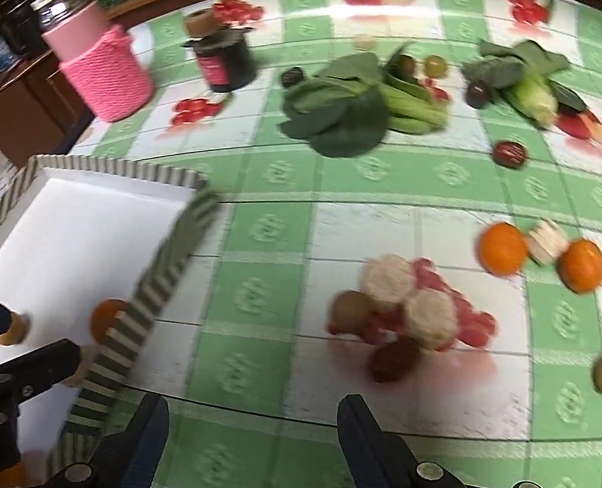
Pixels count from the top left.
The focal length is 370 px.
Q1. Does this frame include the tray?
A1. yes

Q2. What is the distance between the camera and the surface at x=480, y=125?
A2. 0.273m

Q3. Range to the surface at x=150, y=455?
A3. 0.082m

